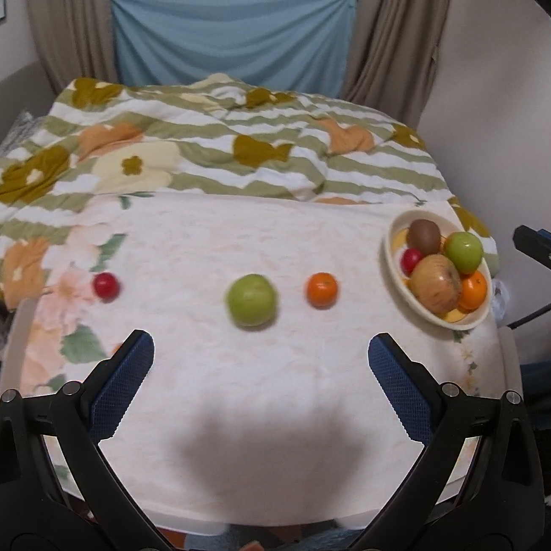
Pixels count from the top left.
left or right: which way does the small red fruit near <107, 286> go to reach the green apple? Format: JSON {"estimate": "right"}
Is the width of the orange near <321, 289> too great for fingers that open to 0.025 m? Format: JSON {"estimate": true}
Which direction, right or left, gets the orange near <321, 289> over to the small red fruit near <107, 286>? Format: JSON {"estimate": "left"}
